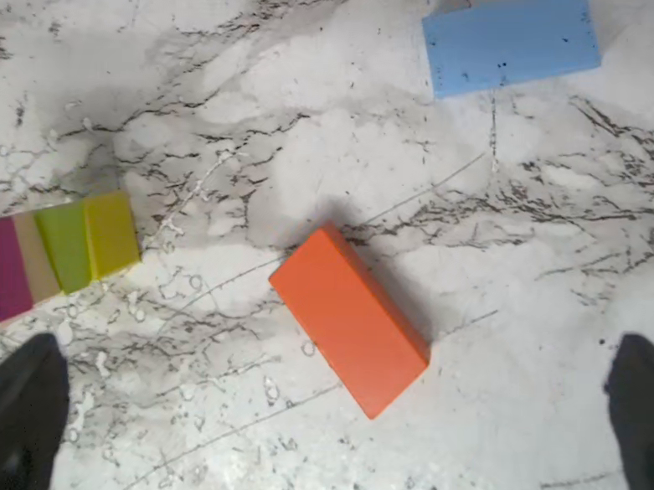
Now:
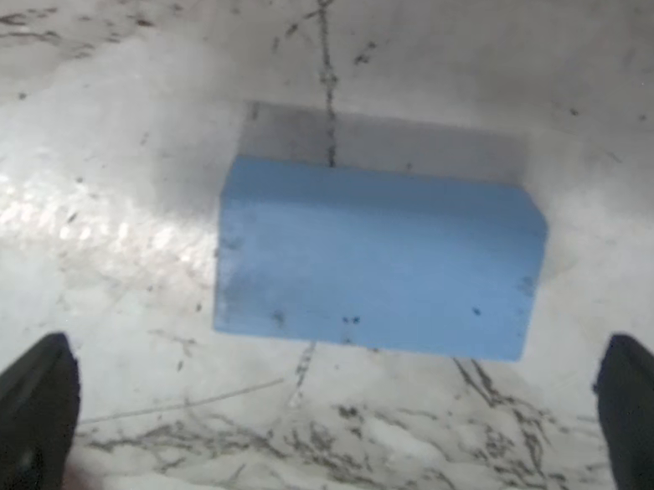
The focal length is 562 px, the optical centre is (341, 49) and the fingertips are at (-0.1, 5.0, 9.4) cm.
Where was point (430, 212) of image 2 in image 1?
out of view
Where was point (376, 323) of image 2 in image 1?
[515, 63]
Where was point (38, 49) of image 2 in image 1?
[325, 4]
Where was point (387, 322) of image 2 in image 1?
[520, 59]
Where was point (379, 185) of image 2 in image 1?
[497, 6]
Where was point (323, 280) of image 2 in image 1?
[480, 48]
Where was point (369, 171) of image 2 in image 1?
[492, 10]
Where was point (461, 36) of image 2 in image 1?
out of view
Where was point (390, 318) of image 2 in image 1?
[520, 56]
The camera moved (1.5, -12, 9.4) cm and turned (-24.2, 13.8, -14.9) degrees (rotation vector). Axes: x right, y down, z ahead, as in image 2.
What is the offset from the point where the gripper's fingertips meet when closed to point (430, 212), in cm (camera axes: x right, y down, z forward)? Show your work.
Match in image 1: out of view, so can't triangulate
Estimated depth ≈ 10.3 cm
Right of the camera ≈ 1.6 cm
Down from the camera ≈ 2.8 cm
Offset = (right, down, depth) − fingertips = (1.6, 2.8, 10.3) − (-0.1, 5.0, 9.4) = (1.7, -2.2, 0.9) cm
Is that point where the fingertips would close? no
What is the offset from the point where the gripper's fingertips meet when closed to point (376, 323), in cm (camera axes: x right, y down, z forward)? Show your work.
Match in image 1: (515, 63)
Lens distortion: small
With the camera's turn undone = (515, 63) rotated by (24.2, -13.8, 14.9) degrees = (403, -151)
Shift in y = -151 − 323 = -474 px
Pixels from centre = -151 − 49 = -200 px
Depth = (focal length × move down − pixels from centre × move ahead) / shift = (562 × (-12) − (-200) × 9.4) / (-474) = (-6744 − (-1880)) / (-474) = -4864 / (-474) = 10.3 cm
Right of the camera ≈ 0.6 cm
Down from the camera ≈ 4.7 cm
Offset = (right, down, depth) − fingertips = (0.6, 4.7, 10.3) − (-0.1, 5.0, 9.4) = (0.7, -0.3, 0.9) cm
Is that point where the fingertips would close? maybe
